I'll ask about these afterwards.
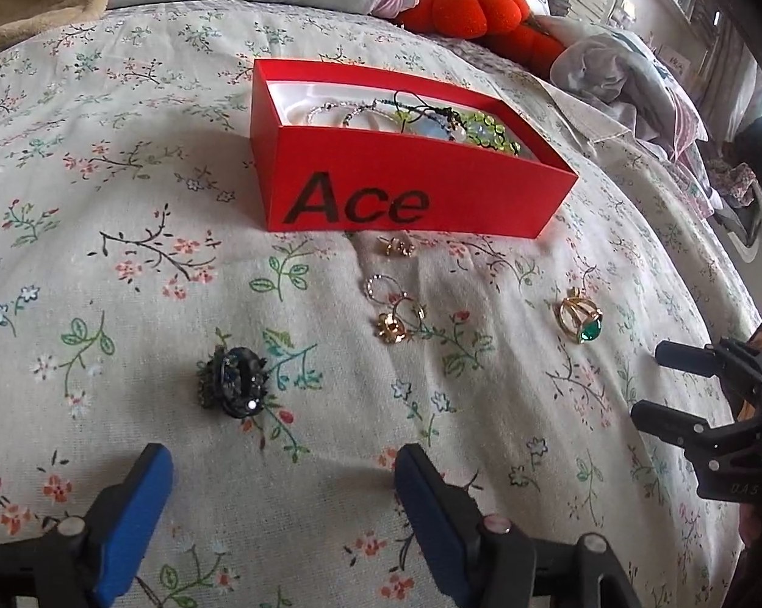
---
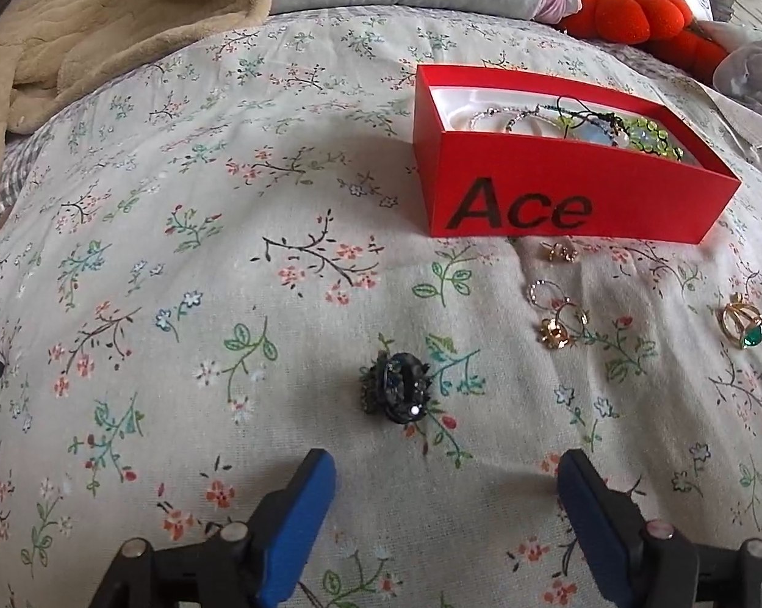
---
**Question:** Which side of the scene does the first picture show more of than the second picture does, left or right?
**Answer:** Right.

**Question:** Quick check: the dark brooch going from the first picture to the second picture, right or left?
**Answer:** Right.

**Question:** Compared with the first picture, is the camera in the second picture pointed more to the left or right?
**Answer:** Left.

